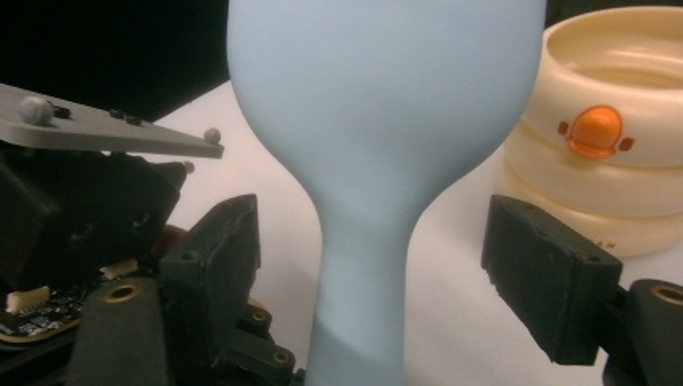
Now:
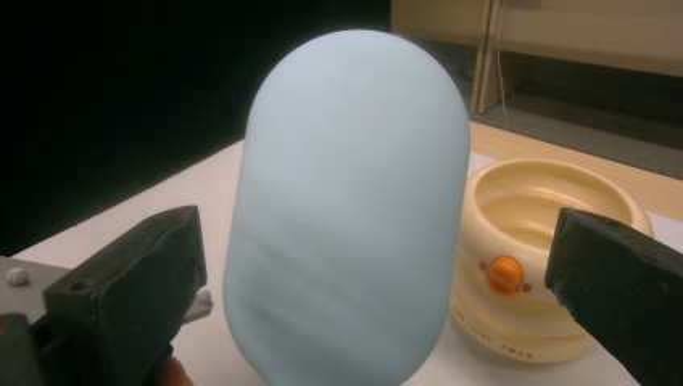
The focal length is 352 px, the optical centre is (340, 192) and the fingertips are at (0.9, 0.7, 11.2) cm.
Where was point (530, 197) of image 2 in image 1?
[614, 66]
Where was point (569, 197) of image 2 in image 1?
[667, 57]
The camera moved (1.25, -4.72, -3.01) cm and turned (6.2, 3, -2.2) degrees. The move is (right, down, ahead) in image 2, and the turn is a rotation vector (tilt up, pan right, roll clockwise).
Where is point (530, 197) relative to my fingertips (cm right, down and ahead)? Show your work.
Same point in image 1: (614, 66)
Lens distortion: small
Without the rotation = (614, 66) rotated by (-6.2, -3, 2.2) degrees = (582, 121)
Parallax in y = 121 - 197 = -76 px
Pixels from centre = 121 - 192 = -71 px
Depth = (focal length * move down - pixels from centre * move ahead) / parallax = (352 * (-4.72) - (-71) * (-3.01)) / (-76) = (-1661.44 - 213.71) / (-76) = -1875.15 / (-76) = 24.7 cm
Right of the camera = (x - centre x) * depth / focal length = (530 - 340) * 24.7 / 352 = 13.3 cm
Down from the camera = (y - centre y) * depth / focal length = (197 - 192) * 24.7 / 352 = 0.4 cm
Offset = (right, down, depth) - fingertips = (13.3, 0.4, 24.7) - (0.9, 0.7, 11.2) = (12.4, -0.3, 13.5) cm
If I closed now, would that point be between the fingertips? no
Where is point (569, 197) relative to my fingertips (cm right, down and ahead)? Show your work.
Same point in image 1: (667, 57)
Lens distortion: small
Without the rotation = (667, 57) rotated by (-6.2, -3, 2.2) degrees = (629, 115)
Parallax in y = 115 - 197 = -82 px
Pixels from centre = 115 - 192 = -77 px
Depth = (focal length * move down - pixels from centre * move ahead) / parallax = (352 * (-4.72) - (-77) * (-3.01)) / (-82) = (-1661.44 - 231.77) / (-82) = -1893.21 / (-82) = 23.1 cm
Right of the camera = (x - centre x) * depth / focal length = (569 - 340) * 23.1 / 352 = 15.0 cm
Down from the camera = (y - centre y) * depth / focal length = (197 - 192) * 23.1 / 352 = 0.3 cm
Offset = (right, down, depth) - fingertips = (15.0, 0.3, 23.1) - (0.9, 0.7, 11.2) = (14.1, -0.4, 11.9) cm
If I closed now, would that point be between the fingertips? no
